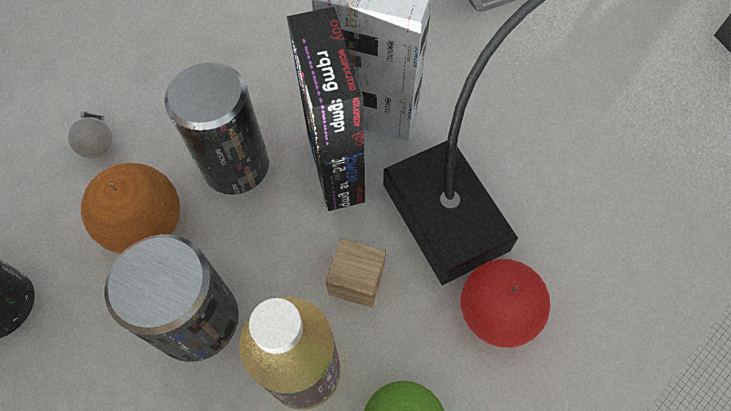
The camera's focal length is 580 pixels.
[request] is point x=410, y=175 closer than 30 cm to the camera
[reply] no
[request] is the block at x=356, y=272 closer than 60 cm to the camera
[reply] yes
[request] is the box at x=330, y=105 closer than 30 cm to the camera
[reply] no
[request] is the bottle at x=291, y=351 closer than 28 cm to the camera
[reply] no
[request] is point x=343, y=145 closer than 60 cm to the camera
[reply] yes
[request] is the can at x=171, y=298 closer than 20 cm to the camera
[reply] no
